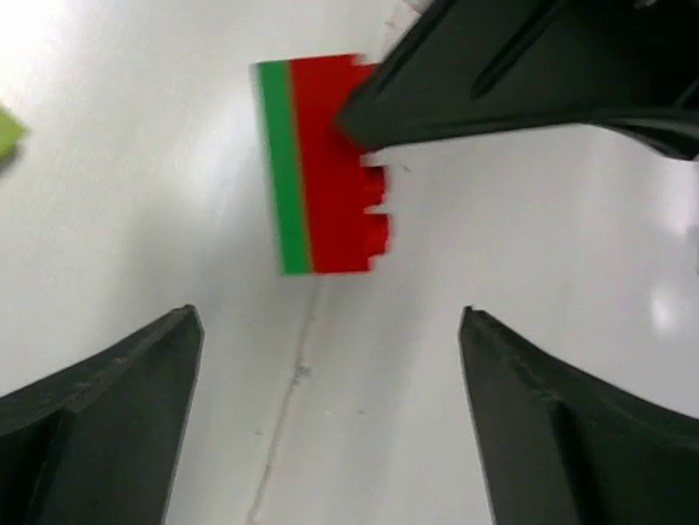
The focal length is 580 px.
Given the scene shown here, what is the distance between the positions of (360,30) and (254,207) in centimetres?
15.7

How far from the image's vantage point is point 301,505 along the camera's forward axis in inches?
14.65

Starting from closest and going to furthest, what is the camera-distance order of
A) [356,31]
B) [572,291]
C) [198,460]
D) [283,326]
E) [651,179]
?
[198,460] → [283,326] → [356,31] → [572,291] → [651,179]

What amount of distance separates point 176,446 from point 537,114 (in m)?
0.119

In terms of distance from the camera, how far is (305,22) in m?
0.386

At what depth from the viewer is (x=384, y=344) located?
413 mm

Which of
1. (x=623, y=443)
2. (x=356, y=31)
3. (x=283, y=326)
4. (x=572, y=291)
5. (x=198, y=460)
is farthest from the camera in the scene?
(x=572, y=291)

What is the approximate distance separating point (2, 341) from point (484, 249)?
0.343 m

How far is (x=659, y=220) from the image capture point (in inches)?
25.23

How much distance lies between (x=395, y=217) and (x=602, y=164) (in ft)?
0.914

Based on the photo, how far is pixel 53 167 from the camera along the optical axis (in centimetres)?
29.7

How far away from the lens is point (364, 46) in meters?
0.413

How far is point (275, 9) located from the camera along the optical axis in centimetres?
37.3

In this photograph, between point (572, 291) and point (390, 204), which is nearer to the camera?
point (390, 204)

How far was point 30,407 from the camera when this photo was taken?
86mm

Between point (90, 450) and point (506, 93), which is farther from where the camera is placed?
point (506, 93)

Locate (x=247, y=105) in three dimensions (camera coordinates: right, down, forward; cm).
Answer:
(-6.4, -9.8, 36.1)

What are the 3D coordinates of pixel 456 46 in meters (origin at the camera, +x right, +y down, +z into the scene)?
(0.027, -0.054, 0.143)

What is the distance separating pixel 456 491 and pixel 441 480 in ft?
0.065

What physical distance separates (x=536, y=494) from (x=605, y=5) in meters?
0.113

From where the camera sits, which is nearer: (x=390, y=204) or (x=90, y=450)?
(x=90, y=450)

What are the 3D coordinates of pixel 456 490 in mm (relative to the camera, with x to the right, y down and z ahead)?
(83, 176, 449)

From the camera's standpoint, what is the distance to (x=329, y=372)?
38.7 centimetres
